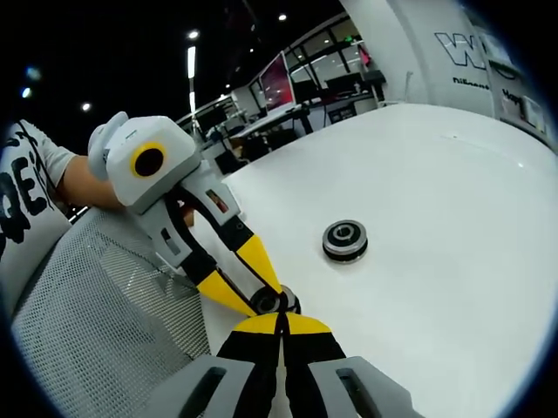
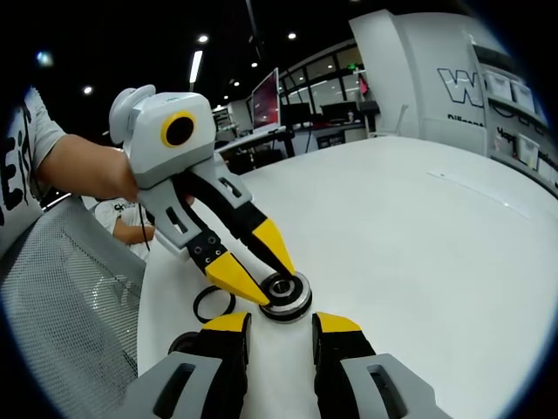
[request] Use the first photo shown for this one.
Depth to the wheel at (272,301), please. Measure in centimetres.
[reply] The wheel at (272,301) sits about 13.4 cm away.
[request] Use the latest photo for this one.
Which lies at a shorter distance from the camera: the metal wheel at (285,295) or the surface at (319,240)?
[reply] It looks like the metal wheel at (285,295) is nearer.
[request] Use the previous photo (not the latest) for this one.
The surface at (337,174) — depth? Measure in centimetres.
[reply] The surface at (337,174) sits about 29.6 cm away.
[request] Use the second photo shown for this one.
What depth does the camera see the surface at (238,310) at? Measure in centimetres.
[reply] Close to 14.3 cm.
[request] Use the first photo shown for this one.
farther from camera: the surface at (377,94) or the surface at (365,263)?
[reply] The surface at (377,94) is farther.
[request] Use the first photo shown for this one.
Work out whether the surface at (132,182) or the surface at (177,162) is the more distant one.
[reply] The surface at (177,162) lies farther out.
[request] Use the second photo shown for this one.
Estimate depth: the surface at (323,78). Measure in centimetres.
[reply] Its depth is about 268.7 cm.
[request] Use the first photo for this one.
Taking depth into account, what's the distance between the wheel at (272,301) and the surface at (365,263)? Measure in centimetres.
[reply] Around 8.6 cm.
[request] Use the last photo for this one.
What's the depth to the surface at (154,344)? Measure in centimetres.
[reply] About 11.3 cm from the camera.
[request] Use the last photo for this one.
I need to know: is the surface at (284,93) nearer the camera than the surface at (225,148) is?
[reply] no
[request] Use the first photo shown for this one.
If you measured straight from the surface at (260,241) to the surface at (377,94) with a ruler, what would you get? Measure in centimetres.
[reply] roughly 239.1 cm
